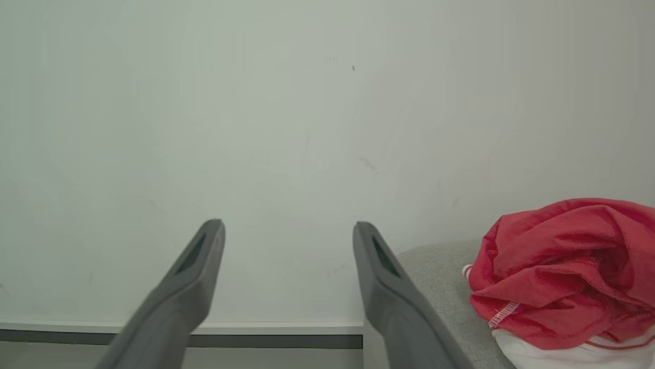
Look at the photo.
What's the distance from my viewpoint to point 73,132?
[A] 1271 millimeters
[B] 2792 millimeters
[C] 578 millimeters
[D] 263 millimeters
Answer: [C] 578 millimeters
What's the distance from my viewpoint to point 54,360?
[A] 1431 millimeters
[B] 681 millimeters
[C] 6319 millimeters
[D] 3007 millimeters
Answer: [B] 681 millimeters
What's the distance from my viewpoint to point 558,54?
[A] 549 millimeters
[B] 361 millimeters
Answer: [A] 549 millimeters
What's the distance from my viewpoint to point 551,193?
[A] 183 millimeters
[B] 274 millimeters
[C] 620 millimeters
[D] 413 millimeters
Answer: [C] 620 millimeters
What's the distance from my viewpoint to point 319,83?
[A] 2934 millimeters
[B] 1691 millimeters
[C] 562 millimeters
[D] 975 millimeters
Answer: [C] 562 millimeters
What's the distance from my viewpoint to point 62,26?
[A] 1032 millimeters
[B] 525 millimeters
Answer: [B] 525 millimeters
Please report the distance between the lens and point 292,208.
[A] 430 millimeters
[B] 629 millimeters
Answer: [B] 629 millimeters
